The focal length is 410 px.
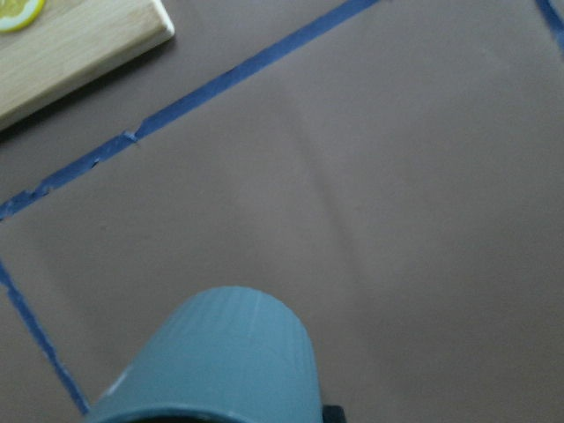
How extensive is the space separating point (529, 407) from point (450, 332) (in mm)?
75

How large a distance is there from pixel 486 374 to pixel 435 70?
0.658 ft

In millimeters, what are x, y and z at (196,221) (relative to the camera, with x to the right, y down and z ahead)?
(-57, 8, 268)

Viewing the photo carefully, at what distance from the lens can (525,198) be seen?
259mm

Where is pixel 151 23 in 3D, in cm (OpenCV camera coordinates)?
(-7.8, -11.1, 24.2)

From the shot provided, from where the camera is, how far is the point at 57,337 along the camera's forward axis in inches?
10.94

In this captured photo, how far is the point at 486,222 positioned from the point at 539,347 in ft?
0.300

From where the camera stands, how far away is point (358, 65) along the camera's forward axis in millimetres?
256

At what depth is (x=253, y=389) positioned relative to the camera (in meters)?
0.111

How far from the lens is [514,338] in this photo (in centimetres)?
26.7

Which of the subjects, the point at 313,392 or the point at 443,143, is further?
the point at 443,143

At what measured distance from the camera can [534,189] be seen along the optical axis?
0.259 meters

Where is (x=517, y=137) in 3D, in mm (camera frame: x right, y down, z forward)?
(148, -46, 256)

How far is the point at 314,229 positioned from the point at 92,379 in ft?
0.603

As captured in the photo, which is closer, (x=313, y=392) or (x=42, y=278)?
(x=313, y=392)

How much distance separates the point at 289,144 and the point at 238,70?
0.186ft

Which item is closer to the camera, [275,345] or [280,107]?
[275,345]

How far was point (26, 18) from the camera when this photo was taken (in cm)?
24.2

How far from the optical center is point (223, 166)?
264 millimetres

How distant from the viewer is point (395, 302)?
0.268 m

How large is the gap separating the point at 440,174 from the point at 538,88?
0.080 metres
